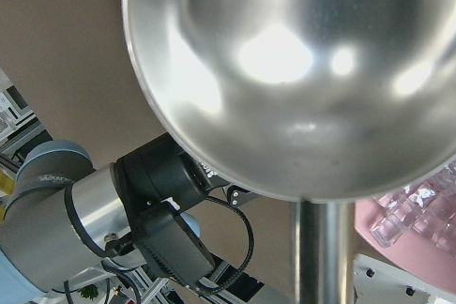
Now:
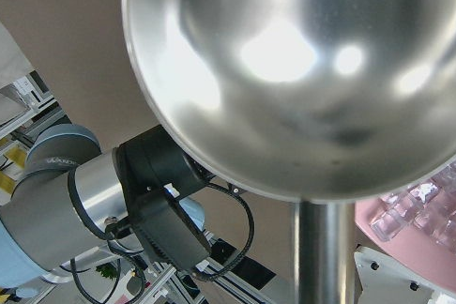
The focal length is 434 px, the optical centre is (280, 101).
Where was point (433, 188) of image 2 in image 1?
[430, 192]
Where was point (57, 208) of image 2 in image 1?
[55, 227]
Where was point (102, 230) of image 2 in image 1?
[102, 247]
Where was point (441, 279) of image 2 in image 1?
[441, 281]
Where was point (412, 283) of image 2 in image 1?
[408, 289]
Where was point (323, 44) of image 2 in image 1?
moved
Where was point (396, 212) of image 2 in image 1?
[395, 218]
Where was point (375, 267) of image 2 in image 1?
[371, 274]
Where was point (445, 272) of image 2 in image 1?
[445, 275]
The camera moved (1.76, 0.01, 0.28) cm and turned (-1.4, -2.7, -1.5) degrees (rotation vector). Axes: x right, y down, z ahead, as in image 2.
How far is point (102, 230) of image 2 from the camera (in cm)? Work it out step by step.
In image 1: (102, 247)
Lens distortion: small
Corrected for the turn = (102, 247) rotated by (1.4, 2.7, 1.5) degrees = (123, 228)
Disparity in x = 123 - 102 = 21 px
Pixels from centre = 123 - 280 = -157 px
Depth = (focal length * move right - pixels from centre * move ahead) / disparity = (434 * 1.76 - (-157) * 0.28) / 21 = (763.84 - (-43.96)) / 21 = 807.8 / 21 = 38.5 cm
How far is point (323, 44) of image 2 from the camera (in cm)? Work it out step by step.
In image 1: it moved, so can't triangulate
Estimated depth ≈ 13.5 cm
